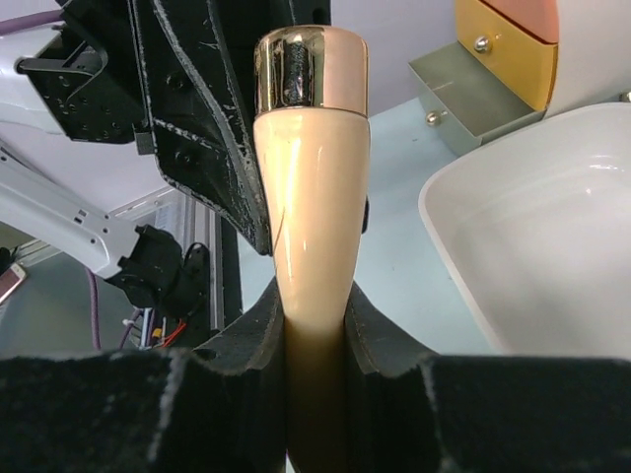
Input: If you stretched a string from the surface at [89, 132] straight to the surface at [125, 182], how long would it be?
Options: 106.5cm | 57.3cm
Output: 57.3cm
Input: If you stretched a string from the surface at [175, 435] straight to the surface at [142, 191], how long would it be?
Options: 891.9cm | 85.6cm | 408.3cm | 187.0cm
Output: 85.6cm
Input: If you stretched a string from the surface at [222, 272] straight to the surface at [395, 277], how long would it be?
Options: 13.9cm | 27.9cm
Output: 27.9cm
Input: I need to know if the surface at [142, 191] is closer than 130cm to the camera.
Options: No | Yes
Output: Yes
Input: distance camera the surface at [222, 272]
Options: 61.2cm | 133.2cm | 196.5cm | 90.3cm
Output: 61.2cm
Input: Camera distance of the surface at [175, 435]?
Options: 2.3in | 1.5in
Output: 1.5in
